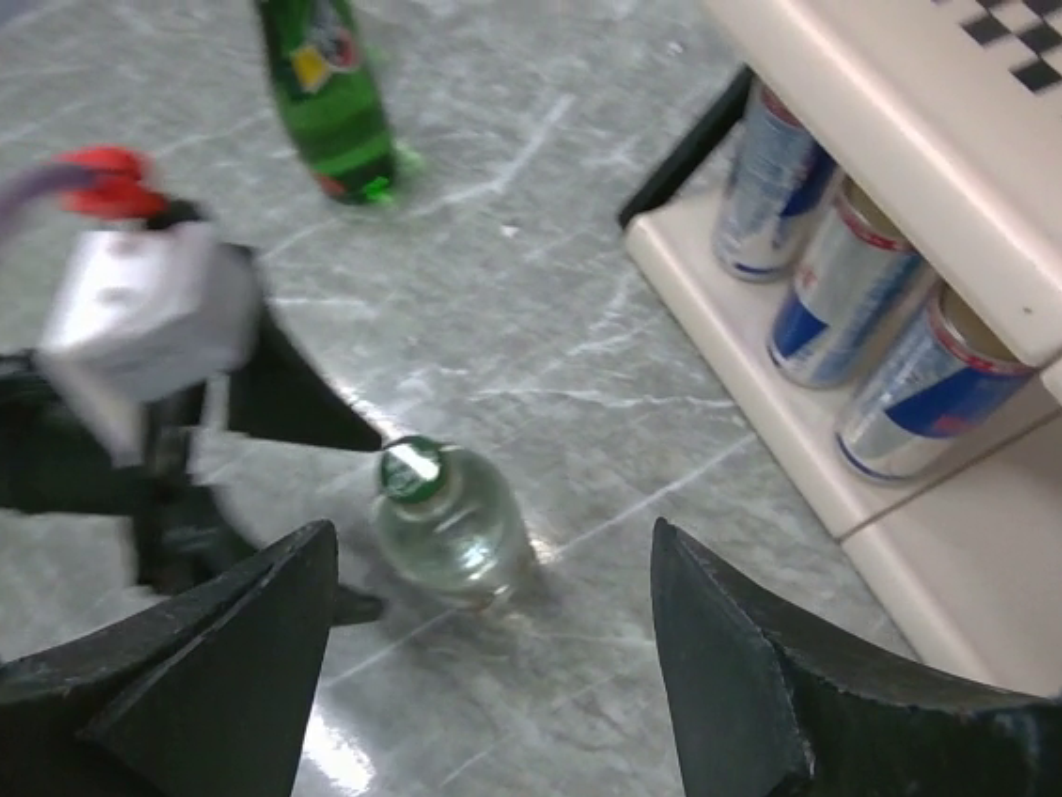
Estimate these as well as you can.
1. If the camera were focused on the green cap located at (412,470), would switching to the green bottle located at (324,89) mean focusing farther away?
yes
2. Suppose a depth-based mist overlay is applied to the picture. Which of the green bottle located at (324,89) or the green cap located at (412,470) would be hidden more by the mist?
the green bottle
